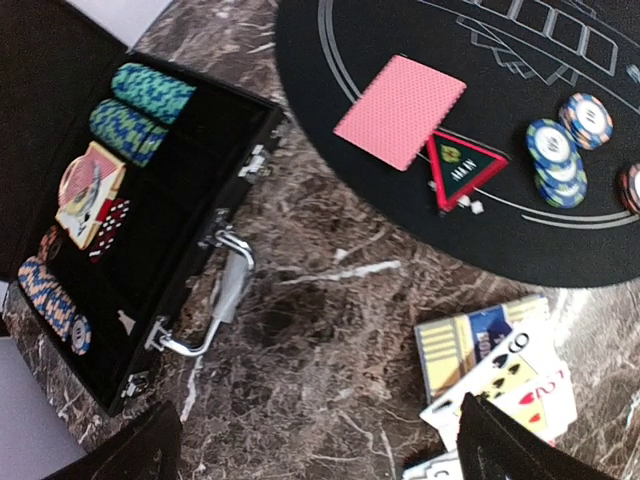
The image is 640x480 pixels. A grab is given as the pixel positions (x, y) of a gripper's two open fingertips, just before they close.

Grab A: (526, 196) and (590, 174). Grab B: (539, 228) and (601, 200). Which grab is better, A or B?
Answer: A

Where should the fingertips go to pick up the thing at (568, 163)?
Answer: [[519, 177], [582, 155]]

